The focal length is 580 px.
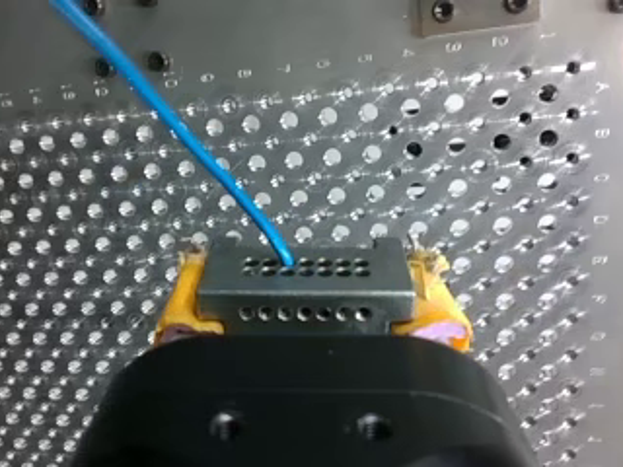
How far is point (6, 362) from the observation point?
1.259ft

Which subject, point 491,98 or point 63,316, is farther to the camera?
point 63,316

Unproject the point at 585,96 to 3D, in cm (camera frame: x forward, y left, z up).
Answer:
(28.2, -12.9, 6.5)

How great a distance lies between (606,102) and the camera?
28.0 cm

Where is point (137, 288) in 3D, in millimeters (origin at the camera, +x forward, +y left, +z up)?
(345, 103, -33)

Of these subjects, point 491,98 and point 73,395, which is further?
point 73,395

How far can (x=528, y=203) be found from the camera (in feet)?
0.994

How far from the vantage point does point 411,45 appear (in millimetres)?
284

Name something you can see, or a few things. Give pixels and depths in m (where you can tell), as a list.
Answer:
- connector [302, 279]
- perforated table [10, 341]: 0.379 m
- blue cable [174, 125]

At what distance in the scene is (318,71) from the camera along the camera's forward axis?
0.950 ft

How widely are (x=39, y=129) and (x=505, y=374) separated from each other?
0.971ft

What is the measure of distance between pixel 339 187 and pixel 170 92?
0.101m

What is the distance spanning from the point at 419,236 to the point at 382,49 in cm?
9.9

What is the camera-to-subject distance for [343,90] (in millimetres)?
292

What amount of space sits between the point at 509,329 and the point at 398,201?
0.096m

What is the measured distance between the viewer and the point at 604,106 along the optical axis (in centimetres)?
28.1

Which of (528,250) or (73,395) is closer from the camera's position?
(528,250)

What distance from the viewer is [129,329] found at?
0.354 metres
